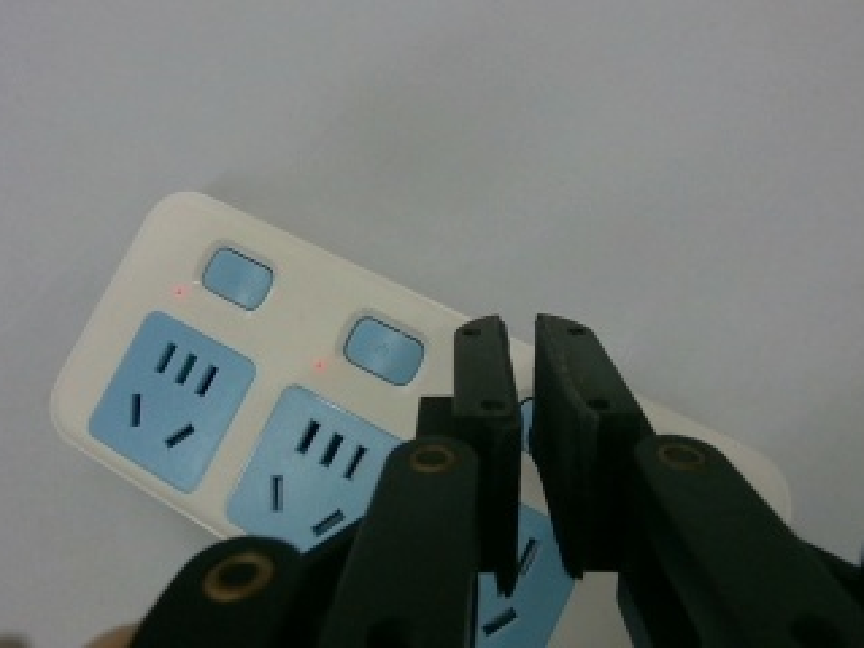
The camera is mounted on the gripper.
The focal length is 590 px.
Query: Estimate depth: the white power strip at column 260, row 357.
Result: 140 mm.
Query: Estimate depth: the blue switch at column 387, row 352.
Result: 136 mm.
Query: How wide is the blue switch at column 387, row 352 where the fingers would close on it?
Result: 11 mm.
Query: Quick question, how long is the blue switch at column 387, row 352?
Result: 18 mm.
